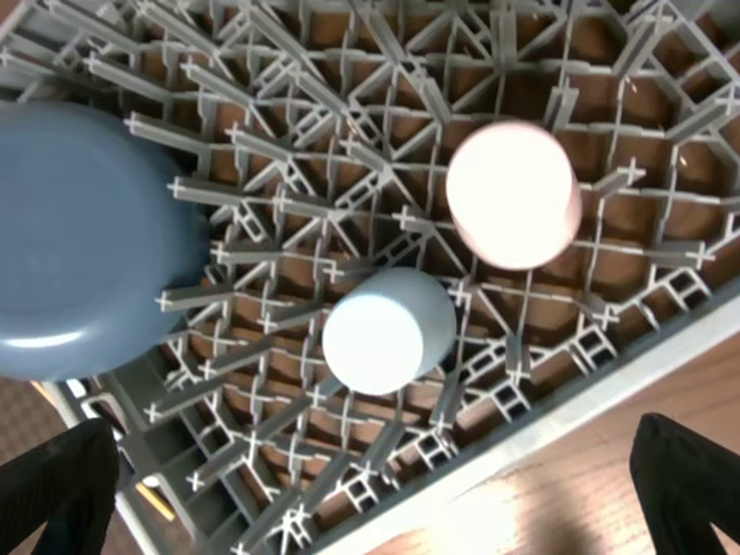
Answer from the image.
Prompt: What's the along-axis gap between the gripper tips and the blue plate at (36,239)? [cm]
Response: 22.0 centimetres

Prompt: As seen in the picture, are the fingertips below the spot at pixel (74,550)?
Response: No

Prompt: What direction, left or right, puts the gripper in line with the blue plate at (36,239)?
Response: Left

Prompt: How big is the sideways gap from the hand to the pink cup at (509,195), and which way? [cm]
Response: 5.9 centimetres to the right

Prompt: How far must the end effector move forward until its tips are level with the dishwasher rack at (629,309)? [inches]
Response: 8.6 inches

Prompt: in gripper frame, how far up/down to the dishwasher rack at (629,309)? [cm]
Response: 8.5 centimetres down

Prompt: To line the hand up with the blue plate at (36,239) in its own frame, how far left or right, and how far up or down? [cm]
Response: 21.6 centimetres to the left / 3.8 centimetres down

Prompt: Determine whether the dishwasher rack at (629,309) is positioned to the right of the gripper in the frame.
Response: Yes

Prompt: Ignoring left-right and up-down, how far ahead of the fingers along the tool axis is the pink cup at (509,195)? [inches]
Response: 5.9 inches

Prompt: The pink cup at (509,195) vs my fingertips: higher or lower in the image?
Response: Higher

